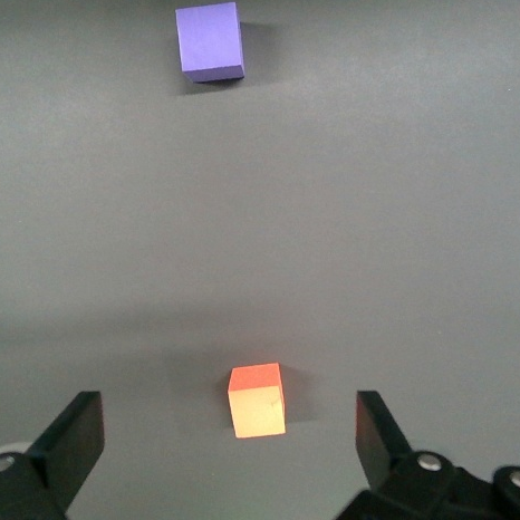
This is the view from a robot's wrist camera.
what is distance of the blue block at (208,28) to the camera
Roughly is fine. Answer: Approximately 43 cm
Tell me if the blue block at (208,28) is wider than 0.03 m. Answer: Yep
